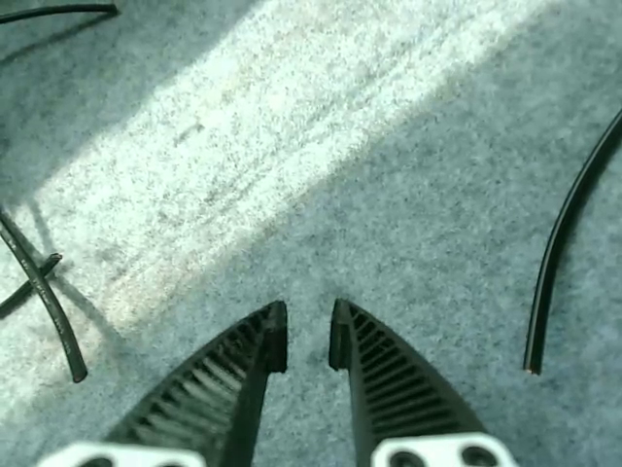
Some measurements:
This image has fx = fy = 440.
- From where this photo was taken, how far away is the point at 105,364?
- 17.5 centimetres
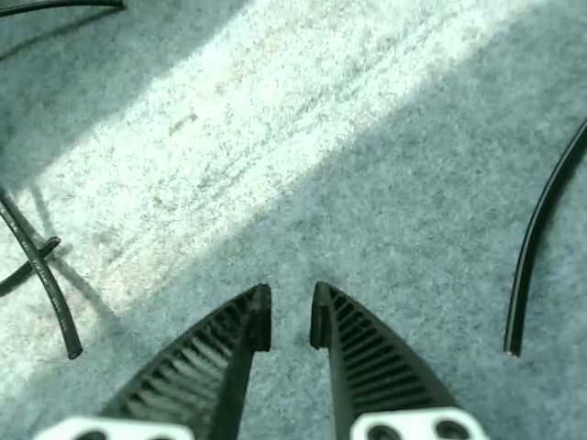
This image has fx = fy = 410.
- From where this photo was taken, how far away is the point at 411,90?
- 17.4 centimetres
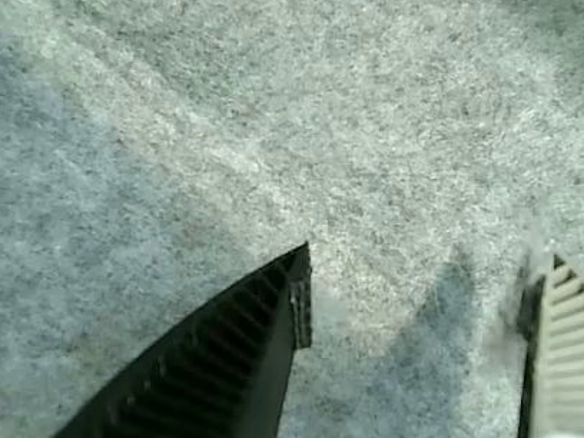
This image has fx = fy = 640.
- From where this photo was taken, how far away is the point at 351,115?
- 14.1 centimetres
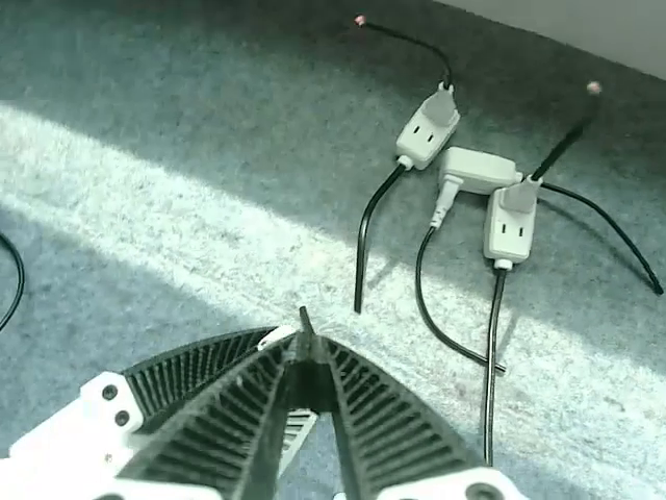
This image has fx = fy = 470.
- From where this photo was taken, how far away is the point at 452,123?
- 34.2 centimetres
